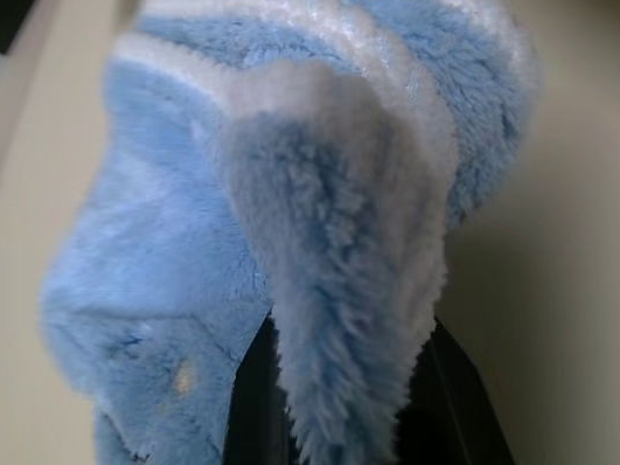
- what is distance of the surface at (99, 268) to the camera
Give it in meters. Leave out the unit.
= 0.120
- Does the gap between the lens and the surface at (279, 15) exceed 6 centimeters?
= Yes
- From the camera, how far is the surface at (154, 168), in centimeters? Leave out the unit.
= 11.3
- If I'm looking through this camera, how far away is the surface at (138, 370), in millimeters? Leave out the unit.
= 108
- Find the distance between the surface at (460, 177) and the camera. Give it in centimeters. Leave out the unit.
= 8.4
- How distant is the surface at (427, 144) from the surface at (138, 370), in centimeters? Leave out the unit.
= 8.4
